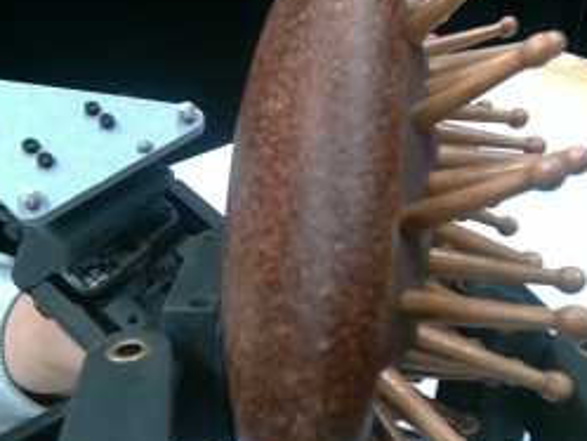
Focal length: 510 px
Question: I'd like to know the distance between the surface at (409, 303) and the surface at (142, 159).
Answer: approx. 10.5 cm

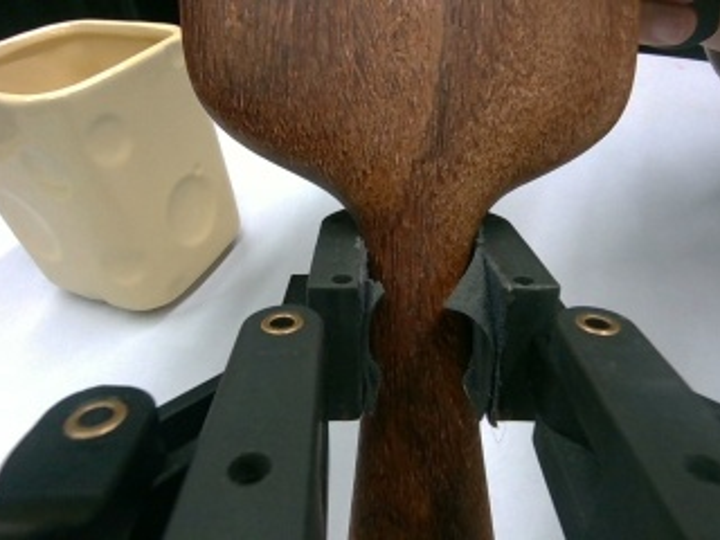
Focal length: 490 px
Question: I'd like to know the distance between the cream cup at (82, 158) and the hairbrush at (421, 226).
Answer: approx. 14.7 cm

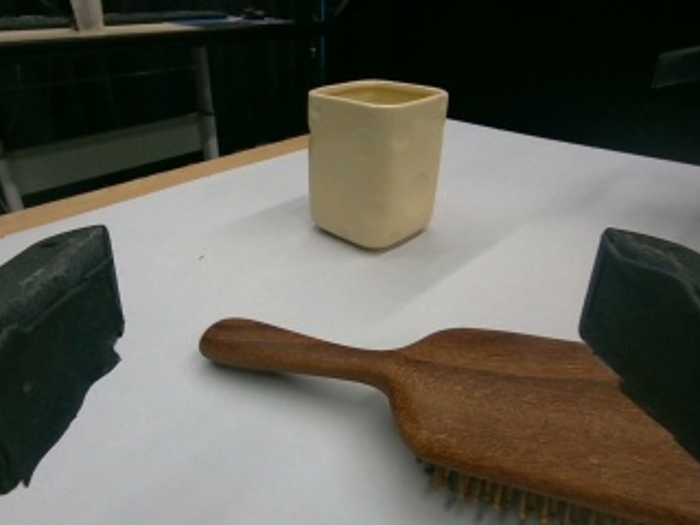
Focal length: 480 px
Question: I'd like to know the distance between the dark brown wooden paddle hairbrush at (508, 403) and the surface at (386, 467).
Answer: approx. 5.8 cm

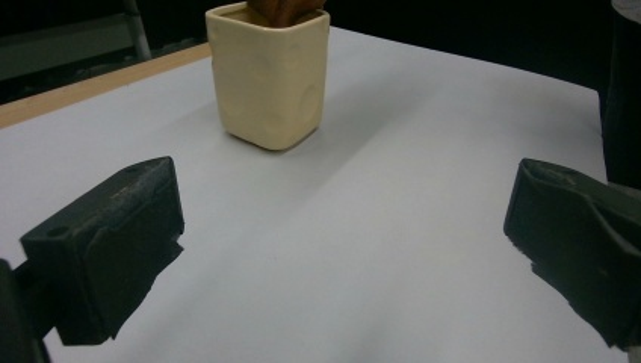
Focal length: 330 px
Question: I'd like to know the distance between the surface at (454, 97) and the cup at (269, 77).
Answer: approx. 27.5 cm

